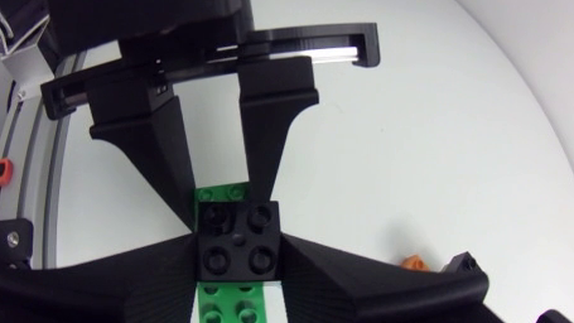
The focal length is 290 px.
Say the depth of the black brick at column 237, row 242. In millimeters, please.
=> 102 mm
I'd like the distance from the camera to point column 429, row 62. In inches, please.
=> 16.3 in
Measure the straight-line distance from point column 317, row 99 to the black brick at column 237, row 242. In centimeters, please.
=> 6.2 cm
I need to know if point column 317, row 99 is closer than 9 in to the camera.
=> Yep
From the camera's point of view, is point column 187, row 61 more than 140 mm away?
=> Nope
